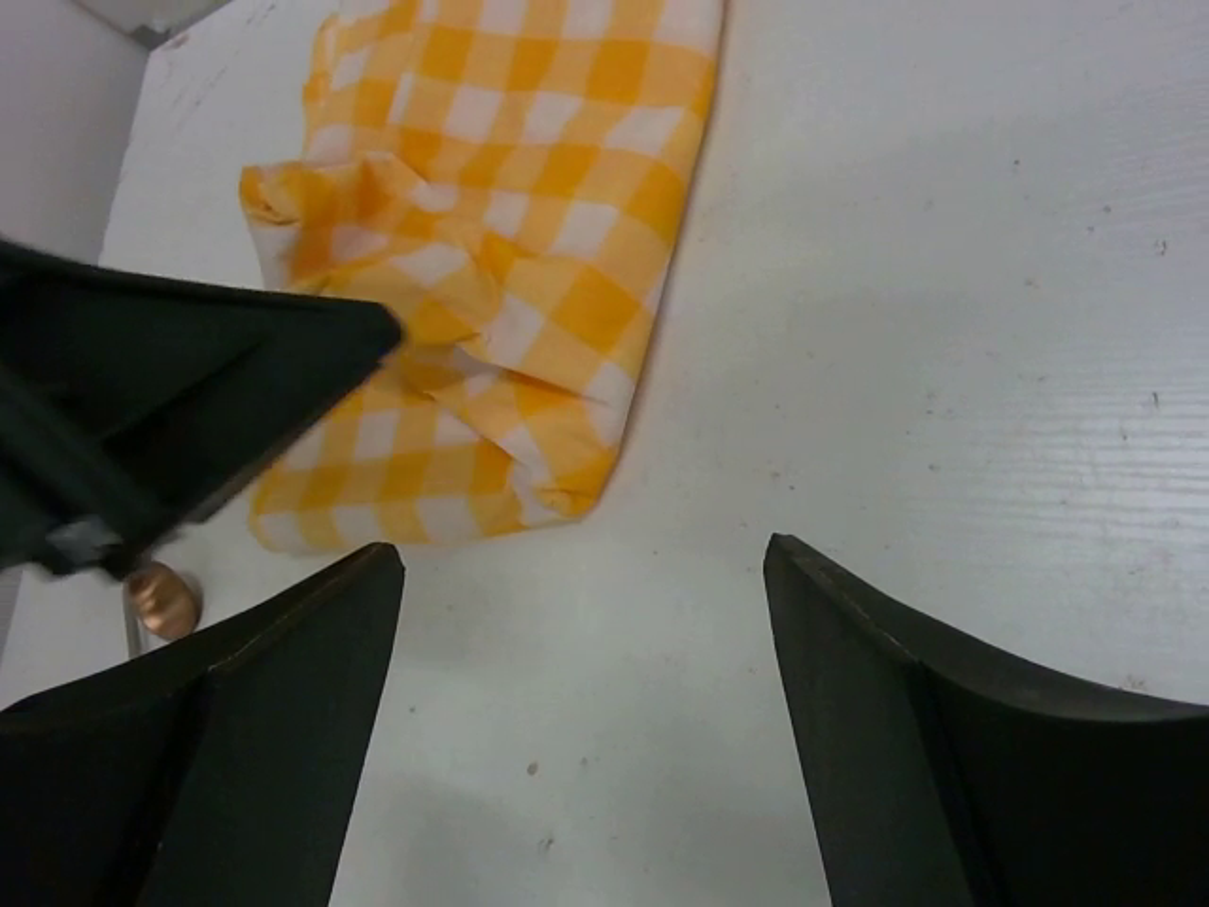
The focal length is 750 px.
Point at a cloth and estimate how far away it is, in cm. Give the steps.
Pixel: (488, 180)
Endpoints: (265, 274), (664, 274)
Size in pixels = 664 - 265 = 399 px
Actual size ≈ 15.9 cm
Depth = focal length * actual size / size in pixels = 750 * 15.9 / 399 = 29.9 cm
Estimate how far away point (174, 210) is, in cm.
56.4
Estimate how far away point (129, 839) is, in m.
0.066
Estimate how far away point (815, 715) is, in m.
0.115
